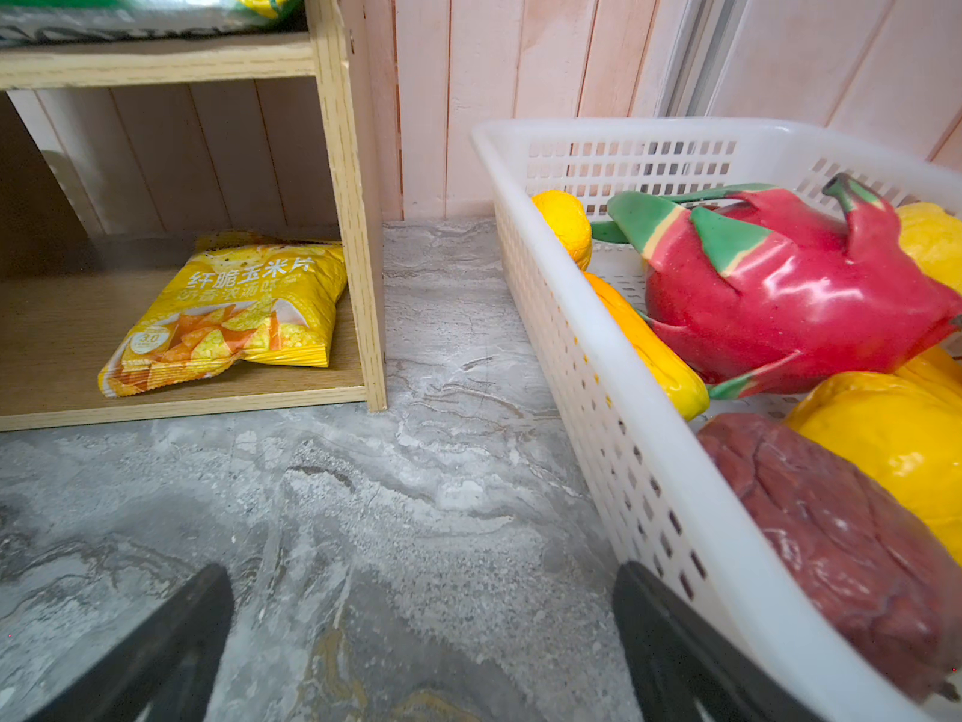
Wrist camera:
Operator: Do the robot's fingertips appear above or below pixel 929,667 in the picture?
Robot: In the picture, the robot's fingertips are above pixel 929,667.
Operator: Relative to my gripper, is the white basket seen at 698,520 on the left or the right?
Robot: Right, that's it.
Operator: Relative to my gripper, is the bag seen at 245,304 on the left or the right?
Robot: Left, that's it.
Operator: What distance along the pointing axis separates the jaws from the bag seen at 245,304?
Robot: Looks like 17.5 centimetres.
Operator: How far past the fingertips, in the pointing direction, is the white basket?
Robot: I'd say 0.7 centimetres.
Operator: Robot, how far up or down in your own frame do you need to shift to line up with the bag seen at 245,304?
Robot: It's 0.1 centimetres up.
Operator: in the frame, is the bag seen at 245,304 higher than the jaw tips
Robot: Yes.
